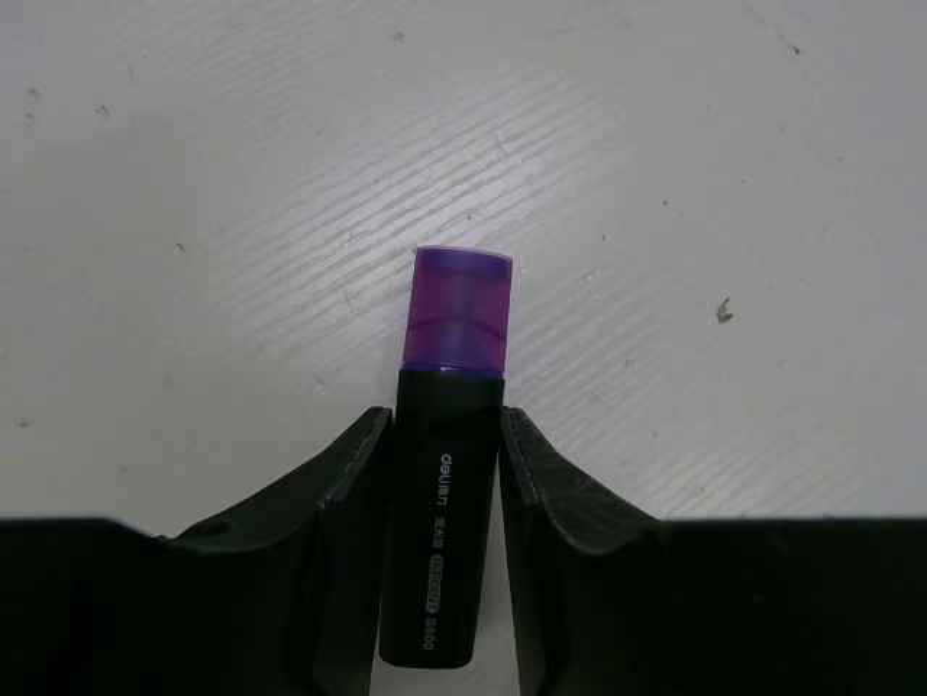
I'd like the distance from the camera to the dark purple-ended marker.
134 millimetres.
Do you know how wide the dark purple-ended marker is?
19 millimetres.
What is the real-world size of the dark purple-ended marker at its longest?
100 millimetres.
